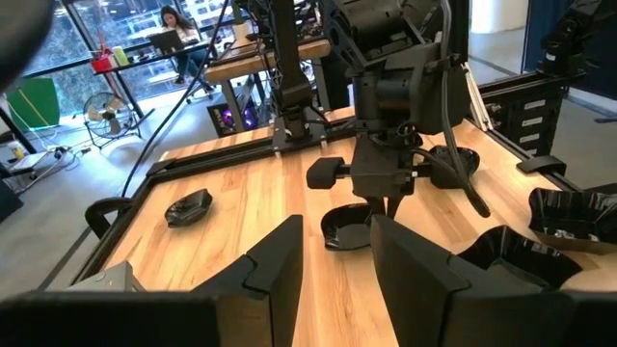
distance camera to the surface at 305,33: 200.8 cm
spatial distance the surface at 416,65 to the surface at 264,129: 64.9 cm
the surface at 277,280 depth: 6.4 cm
